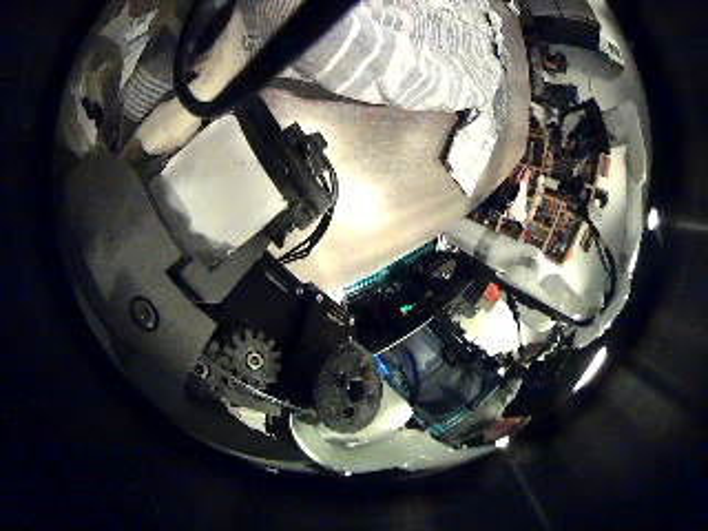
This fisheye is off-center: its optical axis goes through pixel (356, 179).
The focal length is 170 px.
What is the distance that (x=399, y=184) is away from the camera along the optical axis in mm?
221

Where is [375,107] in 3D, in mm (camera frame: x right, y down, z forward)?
(20, -78, 173)

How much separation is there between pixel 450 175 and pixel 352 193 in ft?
0.630

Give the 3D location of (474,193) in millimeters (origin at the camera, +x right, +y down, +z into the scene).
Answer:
(281, 35, 348)

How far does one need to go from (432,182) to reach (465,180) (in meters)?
0.102

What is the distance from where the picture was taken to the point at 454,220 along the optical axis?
33.2 centimetres

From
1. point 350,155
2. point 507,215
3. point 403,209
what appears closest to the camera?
point 350,155

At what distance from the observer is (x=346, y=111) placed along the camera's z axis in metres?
0.162

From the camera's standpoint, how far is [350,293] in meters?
0.380

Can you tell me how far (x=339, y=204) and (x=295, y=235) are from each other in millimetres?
60

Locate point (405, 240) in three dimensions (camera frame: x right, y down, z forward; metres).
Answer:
(0.083, 0.102, 0.265)

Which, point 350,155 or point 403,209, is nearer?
point 350,155

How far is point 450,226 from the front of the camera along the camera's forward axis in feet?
1.082

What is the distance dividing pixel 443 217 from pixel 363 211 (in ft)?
0.632

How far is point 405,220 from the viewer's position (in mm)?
249

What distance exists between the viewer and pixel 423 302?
35.8 cm

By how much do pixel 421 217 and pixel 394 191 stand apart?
3.47 inches

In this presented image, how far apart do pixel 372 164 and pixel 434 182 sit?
12.7 centimetres

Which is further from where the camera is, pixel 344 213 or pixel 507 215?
pixel 507 215

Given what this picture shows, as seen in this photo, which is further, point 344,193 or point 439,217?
point 439,217

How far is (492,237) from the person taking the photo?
35.7 centimetres

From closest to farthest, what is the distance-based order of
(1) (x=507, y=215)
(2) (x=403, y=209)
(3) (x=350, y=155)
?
(3) (x=350, y=155)
(2) (x=403, y=209)
(1) (x=507, y=215)

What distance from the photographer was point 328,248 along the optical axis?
0.650 feet
